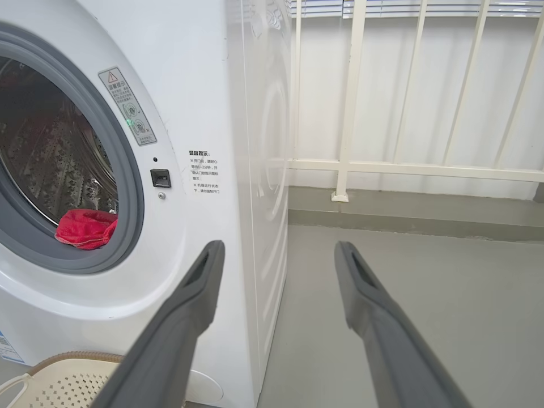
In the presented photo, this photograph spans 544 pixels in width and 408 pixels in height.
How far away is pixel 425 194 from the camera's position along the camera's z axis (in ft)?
4.440

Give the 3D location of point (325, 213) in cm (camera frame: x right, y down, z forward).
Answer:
(22.9, 4.2, 119.9)

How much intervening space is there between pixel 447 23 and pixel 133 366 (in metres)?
1.419

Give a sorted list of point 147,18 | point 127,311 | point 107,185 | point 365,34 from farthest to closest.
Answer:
point 365,34 → point 107,185 → point 127,311 → point 147,18

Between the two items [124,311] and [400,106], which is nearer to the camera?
[124,311]

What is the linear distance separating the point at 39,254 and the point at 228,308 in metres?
0.329

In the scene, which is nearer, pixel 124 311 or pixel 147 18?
pixel 147 18

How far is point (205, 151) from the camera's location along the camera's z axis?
29.1 centimetres

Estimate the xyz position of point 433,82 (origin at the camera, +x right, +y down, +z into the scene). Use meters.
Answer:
(0.651, -0.489, 1.147)

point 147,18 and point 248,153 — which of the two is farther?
point 248,153

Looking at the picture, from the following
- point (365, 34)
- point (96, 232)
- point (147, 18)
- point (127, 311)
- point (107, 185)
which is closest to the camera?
point (147, 18)

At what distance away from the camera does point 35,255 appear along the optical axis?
1.431ft

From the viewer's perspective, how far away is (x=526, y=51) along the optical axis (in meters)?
1.044

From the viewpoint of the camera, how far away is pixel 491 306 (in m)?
0.763

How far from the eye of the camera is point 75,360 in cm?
47.3

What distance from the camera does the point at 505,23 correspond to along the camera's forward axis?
1030 millimetres

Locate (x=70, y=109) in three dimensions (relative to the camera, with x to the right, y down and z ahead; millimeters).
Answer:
(-513, -240, 710)

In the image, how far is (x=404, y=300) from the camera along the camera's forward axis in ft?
2.606

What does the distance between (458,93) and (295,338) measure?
1144 mm

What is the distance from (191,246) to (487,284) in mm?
961

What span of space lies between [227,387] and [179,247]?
28.7 cm

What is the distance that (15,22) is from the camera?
0.955ft

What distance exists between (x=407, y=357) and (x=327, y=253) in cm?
99.8
